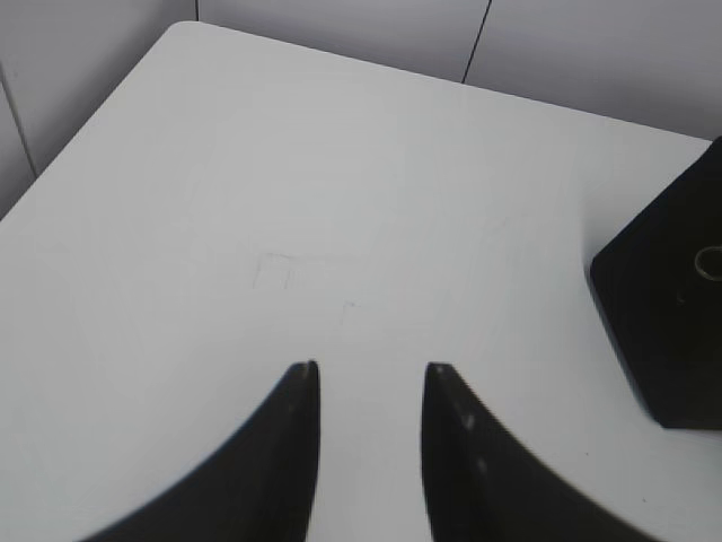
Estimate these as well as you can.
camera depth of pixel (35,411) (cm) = 31.1
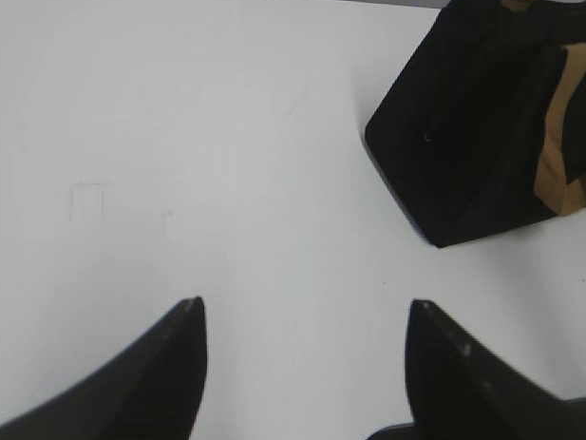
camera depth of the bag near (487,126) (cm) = 31.3
